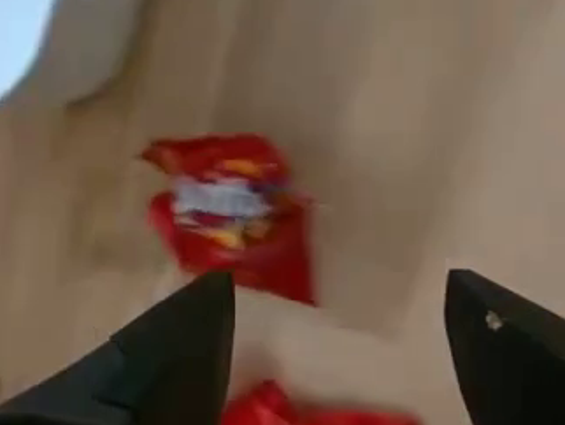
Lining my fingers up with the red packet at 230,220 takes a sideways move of 3cm to the left.
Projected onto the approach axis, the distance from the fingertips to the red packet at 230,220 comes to 8cm.
